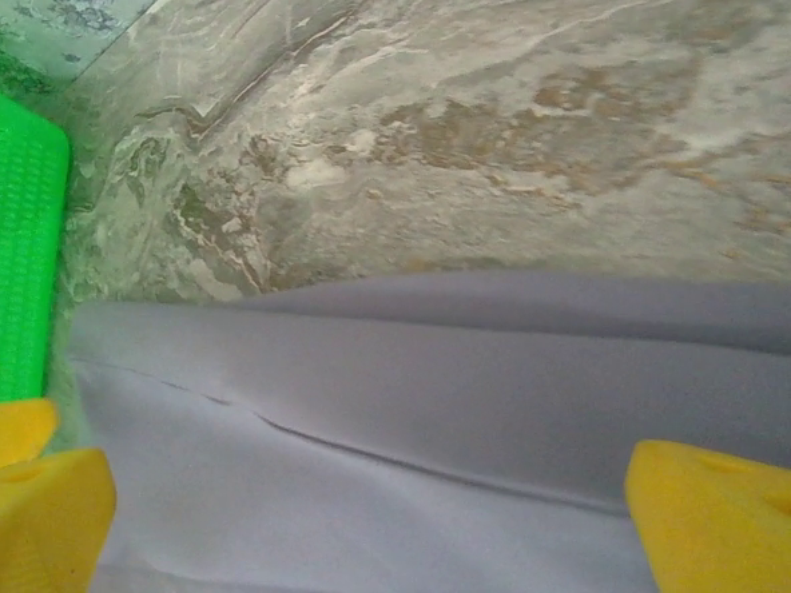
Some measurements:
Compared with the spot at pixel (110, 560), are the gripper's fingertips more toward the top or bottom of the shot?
The gripper's fingertips are nearer the top of the shot than the spot at pixel (110, 560).
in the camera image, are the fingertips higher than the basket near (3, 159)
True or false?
False.
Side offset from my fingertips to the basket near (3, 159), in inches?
I'd say 10.5 in left.
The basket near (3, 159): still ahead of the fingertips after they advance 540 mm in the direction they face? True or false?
False.
